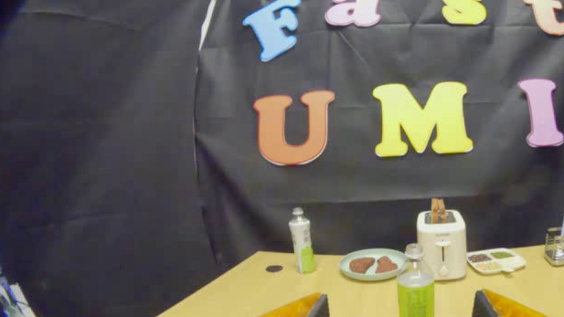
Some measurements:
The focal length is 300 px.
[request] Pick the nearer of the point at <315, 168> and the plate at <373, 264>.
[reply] The plate at <373, 264>.
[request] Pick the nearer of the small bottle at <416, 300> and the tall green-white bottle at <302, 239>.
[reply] The small bottle.
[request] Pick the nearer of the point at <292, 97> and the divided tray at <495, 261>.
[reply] The divided tray at <495, 261>.
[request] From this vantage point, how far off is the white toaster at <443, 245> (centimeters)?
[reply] 59.7 cm.
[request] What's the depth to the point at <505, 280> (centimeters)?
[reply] 50.4 cm.
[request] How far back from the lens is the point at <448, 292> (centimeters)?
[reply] 53.3 cm.
